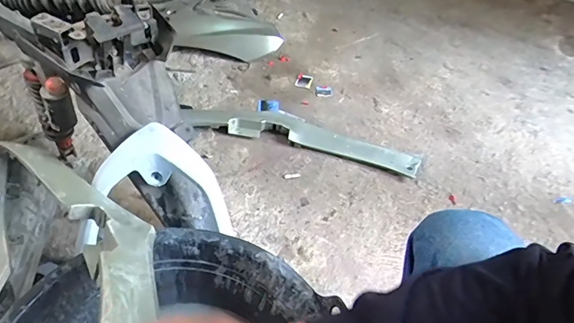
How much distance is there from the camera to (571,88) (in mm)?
1445

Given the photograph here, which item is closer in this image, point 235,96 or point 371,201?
point 371,201

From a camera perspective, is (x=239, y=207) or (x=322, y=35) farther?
(x=322, y=35)

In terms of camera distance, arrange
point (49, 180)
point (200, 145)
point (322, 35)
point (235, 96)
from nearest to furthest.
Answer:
point (49, 180) < point (200, 145) < point (235, 96) < point (322, 35)

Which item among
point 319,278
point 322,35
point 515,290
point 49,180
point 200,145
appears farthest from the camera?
point 322,35

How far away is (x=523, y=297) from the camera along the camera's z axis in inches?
14.14

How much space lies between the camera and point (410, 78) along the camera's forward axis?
1415 millimetres

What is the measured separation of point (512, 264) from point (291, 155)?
771 millimetres

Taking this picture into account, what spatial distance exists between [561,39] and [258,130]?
1.323 metres

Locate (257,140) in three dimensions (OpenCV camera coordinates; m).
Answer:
(-0.080, -0.055, 1.135)

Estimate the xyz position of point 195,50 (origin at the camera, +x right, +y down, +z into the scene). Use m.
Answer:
(-0.297, -0.360, 1.365)

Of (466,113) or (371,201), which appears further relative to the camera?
(466,113)

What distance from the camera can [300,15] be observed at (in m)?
1.579

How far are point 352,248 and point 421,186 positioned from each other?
26.8 centimetres

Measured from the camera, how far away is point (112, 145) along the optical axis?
75.9cm

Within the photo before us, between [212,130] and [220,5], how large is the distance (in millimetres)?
512

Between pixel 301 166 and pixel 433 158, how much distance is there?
35.7cm

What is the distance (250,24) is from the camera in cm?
140.5

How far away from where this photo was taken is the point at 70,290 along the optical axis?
1.876ft

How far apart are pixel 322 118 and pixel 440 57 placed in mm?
549

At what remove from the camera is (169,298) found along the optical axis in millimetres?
691

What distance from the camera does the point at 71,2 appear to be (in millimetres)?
741

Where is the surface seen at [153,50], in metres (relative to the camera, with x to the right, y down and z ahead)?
(-0.247, -0.205, 0.778)
